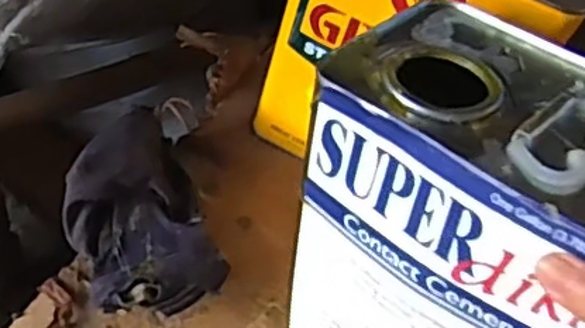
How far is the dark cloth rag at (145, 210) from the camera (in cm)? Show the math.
Endpoints: (100, 129), (179, 312)
Physical span ≈ 13.0 cm
Apparent span = √((179 - 100)² + (312 - 129)²) = 199 px
Focal length ≈ 790 px
Distance = focal length × physical span / apparent span = 790 × 13.0 / 199 = 51.6 cm
